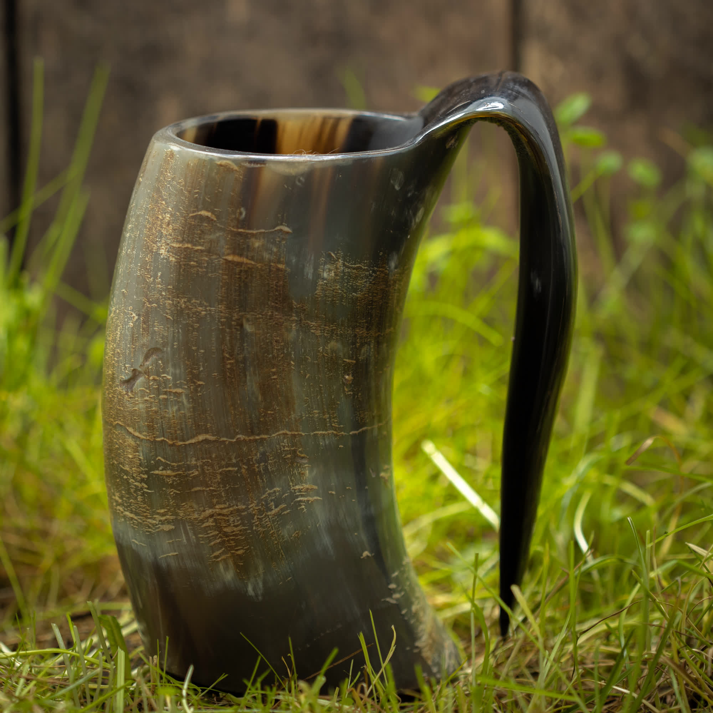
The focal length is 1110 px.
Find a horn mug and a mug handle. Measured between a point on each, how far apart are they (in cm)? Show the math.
Horn mug: at (303, 376), depth ≈ 28.7 cm
Mug handle: at (534, 294), depth ≈ 29.8 cm
Offset across the image ≈ 6.5 cm
Depth offset = 29.8 − 28.7 = 1.1 cm
Straight-line distance = √(offset across the image² + depth offset²) = √(6.5² + 1.1²) = 6.6 cm
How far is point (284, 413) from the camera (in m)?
0.287
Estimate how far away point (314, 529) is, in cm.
29.7
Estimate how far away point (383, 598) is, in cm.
31.0
